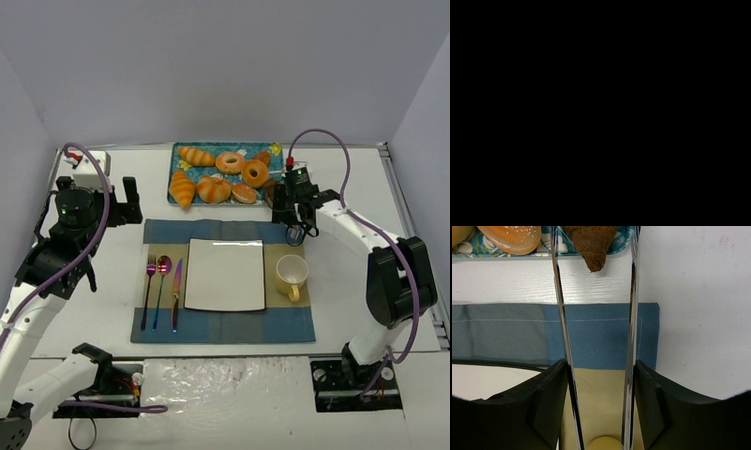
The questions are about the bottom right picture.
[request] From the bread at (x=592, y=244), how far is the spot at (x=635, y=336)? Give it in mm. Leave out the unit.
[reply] 112
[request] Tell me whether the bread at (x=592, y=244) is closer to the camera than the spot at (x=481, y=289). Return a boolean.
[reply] true
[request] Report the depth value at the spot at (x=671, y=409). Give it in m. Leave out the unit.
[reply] 0.063
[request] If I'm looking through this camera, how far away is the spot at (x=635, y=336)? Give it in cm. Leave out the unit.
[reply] 22.2
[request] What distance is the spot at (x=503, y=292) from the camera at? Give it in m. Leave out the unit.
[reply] 0.227
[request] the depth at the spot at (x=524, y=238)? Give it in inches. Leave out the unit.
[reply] 7.0
